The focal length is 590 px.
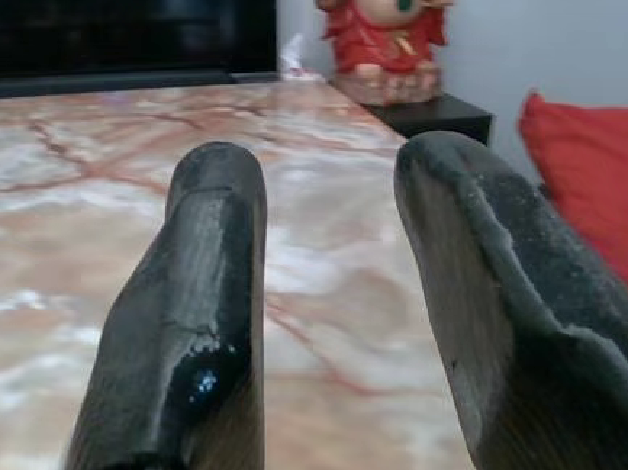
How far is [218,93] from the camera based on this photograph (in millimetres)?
795

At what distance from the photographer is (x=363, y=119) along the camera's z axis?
67.4cm

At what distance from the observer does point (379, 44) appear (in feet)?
4.581

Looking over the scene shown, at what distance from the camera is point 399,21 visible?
4.527 feet

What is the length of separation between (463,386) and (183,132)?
0.572 m

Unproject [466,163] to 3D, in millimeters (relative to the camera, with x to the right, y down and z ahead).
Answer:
(22, -10, 84)

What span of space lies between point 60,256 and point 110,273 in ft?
0.150

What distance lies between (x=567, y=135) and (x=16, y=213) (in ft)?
2.626

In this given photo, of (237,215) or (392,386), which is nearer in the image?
(237,215)

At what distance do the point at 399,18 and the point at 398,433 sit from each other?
4.238ft

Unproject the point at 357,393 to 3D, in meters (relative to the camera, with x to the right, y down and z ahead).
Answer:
(0.018, 0.069, 0.262)

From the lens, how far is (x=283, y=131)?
0.624 metres

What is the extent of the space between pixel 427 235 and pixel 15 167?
0.512m

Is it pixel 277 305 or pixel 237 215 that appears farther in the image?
pixel 277 305

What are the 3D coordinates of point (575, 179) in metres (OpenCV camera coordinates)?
(0.387, -0.085, 0.885)

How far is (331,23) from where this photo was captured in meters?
1.392

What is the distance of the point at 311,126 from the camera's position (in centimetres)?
63.8

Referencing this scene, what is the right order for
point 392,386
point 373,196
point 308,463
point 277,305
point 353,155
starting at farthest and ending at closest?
1. point 353,155
2. point 373,196
3. point 277,305
4. point 392,386
5. point 308,463

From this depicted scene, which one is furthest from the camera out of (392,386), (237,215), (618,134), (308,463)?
(618,134)

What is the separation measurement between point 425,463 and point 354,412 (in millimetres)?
36

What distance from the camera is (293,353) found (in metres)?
0.286

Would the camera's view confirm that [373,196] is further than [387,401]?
Yes

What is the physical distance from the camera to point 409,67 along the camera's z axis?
1415mm
